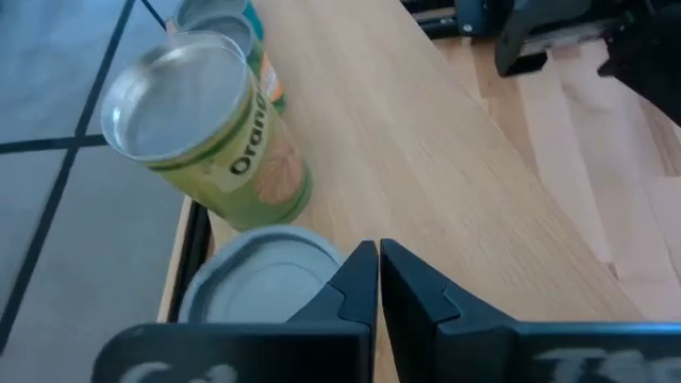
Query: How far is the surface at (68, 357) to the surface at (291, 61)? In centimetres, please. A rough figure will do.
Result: About 158 centimetres, straight-line.
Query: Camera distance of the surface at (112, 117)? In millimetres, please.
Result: I'd estimate 150 millimetres.
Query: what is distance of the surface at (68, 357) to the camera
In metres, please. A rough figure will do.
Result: That's 1.28 metres.
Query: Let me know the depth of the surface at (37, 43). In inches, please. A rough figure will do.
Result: Roughly 90 inches.
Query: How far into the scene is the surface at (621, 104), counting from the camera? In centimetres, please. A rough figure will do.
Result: I'd say 35 centimetres.
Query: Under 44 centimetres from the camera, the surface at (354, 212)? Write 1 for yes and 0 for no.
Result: 1
